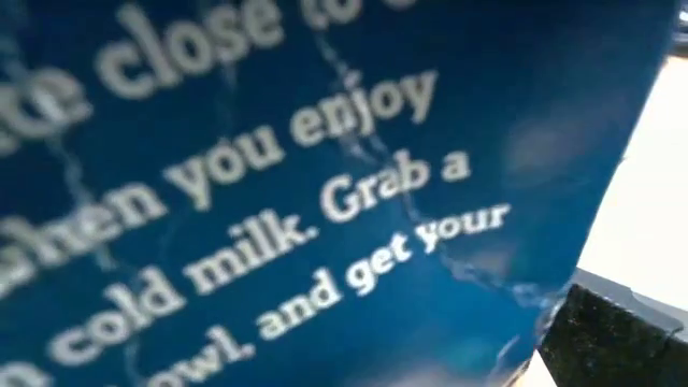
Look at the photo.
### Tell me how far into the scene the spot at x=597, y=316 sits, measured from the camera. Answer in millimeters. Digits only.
71

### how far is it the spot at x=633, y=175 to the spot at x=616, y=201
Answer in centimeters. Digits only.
4.4

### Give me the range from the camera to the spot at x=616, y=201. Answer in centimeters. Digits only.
26.5

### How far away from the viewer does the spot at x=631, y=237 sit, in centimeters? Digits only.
24.2

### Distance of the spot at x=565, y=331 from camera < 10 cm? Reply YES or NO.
YES

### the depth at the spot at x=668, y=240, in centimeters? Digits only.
24.2

